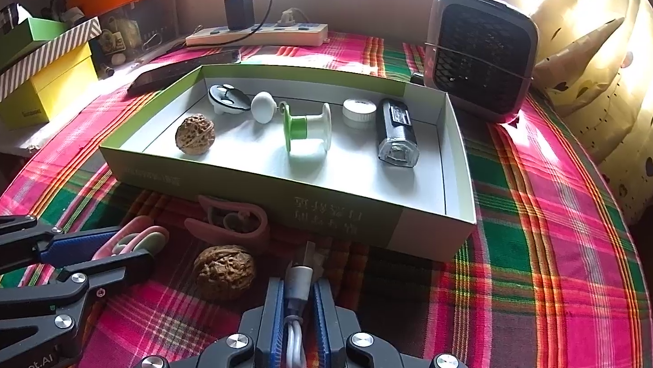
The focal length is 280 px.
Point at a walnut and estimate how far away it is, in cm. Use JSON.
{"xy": [223, 271], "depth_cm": 11.4}
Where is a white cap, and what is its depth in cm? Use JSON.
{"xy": [358, 112], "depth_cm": 19.6}
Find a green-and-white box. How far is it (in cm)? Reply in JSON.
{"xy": [348, 194], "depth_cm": 12.0}
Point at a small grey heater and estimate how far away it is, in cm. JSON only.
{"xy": [481, 45], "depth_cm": 18.1}
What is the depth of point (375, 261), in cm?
14.0
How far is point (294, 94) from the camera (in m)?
0.241
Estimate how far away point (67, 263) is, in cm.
11.2
